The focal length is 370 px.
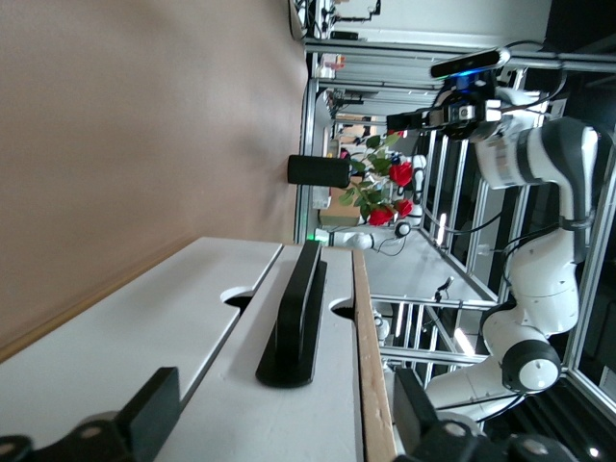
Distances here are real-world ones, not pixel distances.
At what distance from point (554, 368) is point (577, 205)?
0.901 ft

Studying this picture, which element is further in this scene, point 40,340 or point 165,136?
point 165,136

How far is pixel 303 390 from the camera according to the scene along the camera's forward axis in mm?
187

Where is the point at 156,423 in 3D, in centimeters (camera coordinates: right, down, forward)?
(-5.4, 6.5, 12.8)

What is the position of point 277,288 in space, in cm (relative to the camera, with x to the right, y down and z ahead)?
(-2.7, 4.4, 30.7)

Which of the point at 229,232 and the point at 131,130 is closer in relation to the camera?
the point at 131,130

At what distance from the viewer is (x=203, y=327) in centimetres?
24.1

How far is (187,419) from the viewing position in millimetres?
166

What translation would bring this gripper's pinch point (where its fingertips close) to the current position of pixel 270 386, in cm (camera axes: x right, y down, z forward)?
(-1.0, 1.4, 2.3)

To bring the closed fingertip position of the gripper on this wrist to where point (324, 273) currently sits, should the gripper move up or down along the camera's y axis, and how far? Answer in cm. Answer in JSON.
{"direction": "up", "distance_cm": 2.8}

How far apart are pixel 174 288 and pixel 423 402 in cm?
23.2

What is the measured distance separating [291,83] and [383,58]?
42.5cm

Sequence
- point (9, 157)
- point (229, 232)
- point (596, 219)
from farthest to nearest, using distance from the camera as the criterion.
point (596, 219), point (229, 232), point (9, 157)

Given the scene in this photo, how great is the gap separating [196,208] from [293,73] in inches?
33.27

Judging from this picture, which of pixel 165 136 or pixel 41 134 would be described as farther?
pixel 165 136

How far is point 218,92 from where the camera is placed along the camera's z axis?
1.688ft

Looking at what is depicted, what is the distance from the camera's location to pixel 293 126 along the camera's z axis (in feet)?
4.13

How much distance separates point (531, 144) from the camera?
56.7 cm

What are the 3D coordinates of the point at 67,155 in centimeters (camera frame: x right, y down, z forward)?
(-15.9, -5.2, 24.1)

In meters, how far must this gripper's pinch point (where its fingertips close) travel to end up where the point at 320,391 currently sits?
0.03

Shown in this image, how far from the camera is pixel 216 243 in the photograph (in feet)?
1.41

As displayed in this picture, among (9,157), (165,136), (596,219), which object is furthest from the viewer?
(596,219)

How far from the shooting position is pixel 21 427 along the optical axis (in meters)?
0.16

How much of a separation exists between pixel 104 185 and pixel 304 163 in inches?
36.05

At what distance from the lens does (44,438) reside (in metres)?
0.15

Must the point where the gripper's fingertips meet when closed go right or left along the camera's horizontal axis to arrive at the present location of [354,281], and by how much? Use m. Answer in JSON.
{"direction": "right", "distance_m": 0.050}

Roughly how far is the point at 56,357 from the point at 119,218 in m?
0.13
